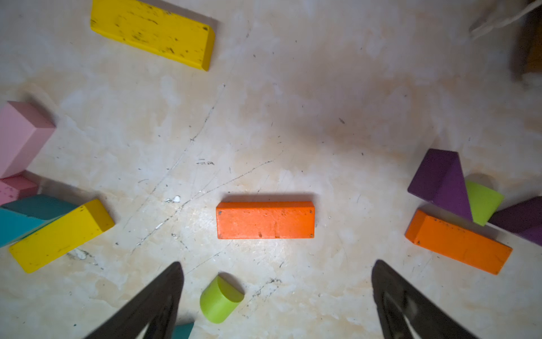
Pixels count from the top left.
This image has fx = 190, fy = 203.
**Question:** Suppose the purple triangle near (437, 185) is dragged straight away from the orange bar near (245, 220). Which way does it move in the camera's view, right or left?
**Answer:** Right.

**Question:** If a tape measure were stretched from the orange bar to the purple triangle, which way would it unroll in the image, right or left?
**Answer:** Right.

